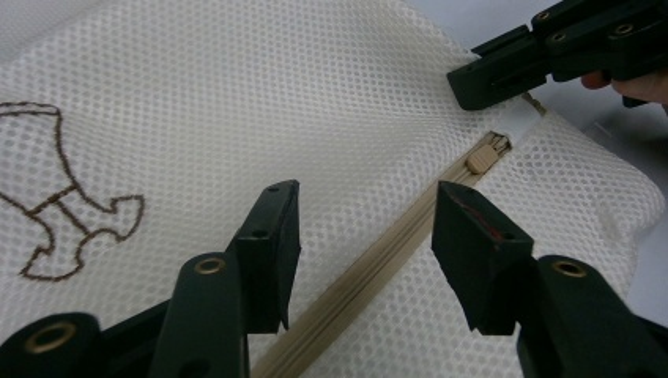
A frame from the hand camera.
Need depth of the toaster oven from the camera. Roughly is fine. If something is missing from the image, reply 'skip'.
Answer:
skip
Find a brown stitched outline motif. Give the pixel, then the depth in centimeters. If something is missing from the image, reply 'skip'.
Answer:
(x=60, y=196), 15 cm
